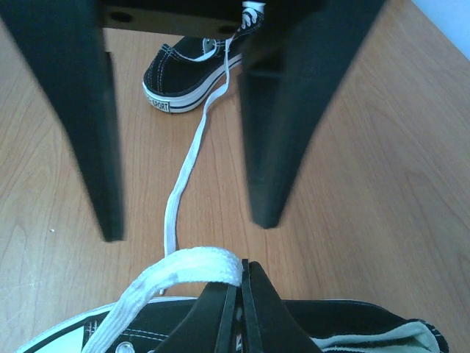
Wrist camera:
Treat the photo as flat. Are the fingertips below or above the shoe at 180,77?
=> below
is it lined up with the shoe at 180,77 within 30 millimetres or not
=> no
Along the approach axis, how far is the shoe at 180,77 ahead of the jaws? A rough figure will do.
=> 24 centimetres
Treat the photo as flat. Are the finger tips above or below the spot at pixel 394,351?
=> above
